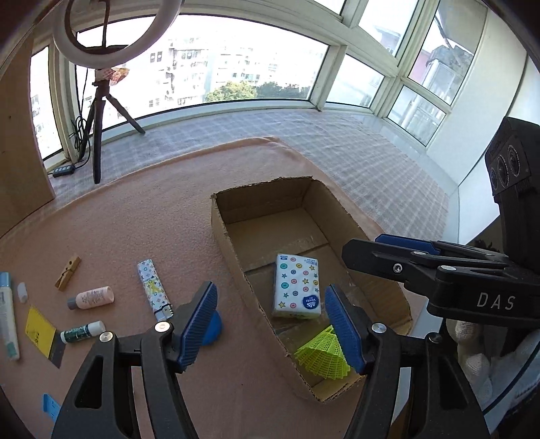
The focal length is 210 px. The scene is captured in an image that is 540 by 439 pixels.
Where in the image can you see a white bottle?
[6,317]

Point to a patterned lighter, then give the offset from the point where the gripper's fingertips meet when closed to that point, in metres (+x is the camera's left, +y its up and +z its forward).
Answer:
(153, 285), offset (0.137, -0.030, 0.079)

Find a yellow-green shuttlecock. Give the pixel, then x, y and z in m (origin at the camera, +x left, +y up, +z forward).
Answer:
(322, 351), at (-0.047, -0.112, 0.165)

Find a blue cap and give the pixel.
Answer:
(211,326)

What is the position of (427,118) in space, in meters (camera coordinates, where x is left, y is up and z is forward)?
(-1.052, 0.756, 0.947)

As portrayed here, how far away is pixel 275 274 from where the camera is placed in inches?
9.48

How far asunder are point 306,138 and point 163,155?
1.289ft

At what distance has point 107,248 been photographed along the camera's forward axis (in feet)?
0.73

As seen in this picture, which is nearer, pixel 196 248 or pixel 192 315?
pixel 192 315

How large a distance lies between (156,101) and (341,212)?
0.53 metres

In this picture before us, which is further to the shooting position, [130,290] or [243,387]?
[130,290]

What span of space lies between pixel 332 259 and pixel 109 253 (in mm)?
328

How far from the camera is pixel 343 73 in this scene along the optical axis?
75.1 cm

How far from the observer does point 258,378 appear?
0.605ft

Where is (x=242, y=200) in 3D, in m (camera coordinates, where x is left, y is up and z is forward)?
(0.039, 0.041, 0.276)

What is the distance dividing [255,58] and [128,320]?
725 mm

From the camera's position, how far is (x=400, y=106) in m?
1.05

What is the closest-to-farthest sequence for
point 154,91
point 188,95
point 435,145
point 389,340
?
point 389,340 → point 154,91 → point 188,95 → point 435,145

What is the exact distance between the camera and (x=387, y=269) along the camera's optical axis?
98 mm

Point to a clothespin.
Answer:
[67,272]

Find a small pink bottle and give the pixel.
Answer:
(91,297)

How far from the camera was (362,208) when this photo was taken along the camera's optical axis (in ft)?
1.35

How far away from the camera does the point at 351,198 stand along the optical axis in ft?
1.39
